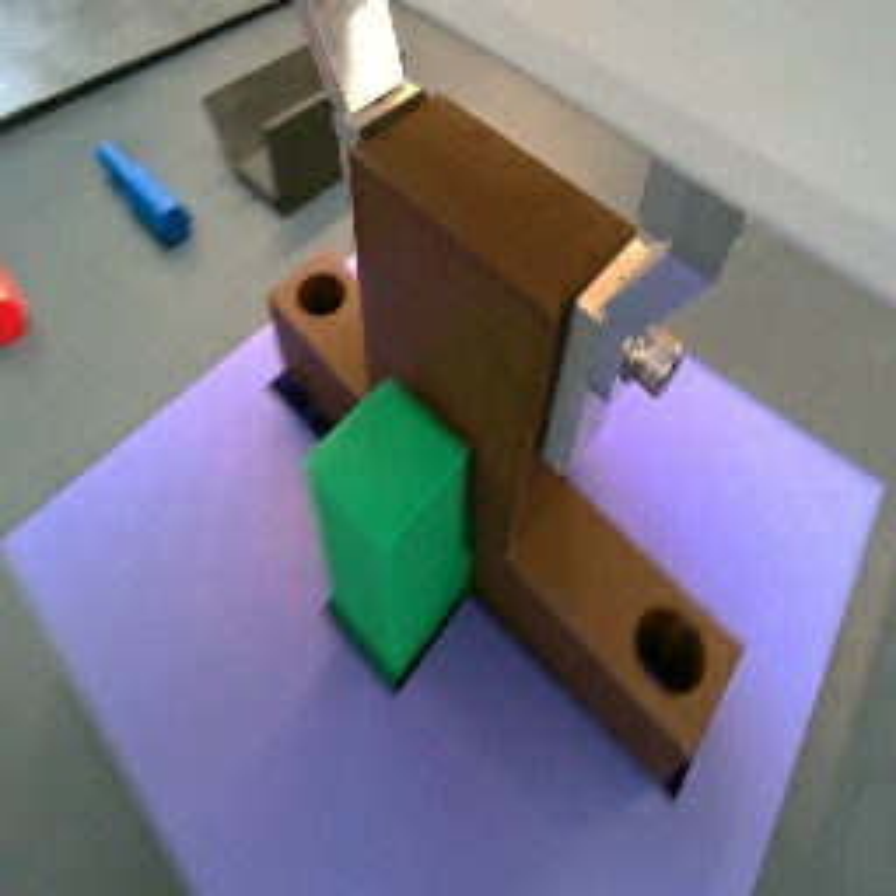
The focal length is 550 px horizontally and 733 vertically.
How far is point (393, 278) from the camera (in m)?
0.139
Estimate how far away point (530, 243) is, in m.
0.115
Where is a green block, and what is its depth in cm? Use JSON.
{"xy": [390, 481], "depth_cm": 13.5}
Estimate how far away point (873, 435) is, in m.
0.289
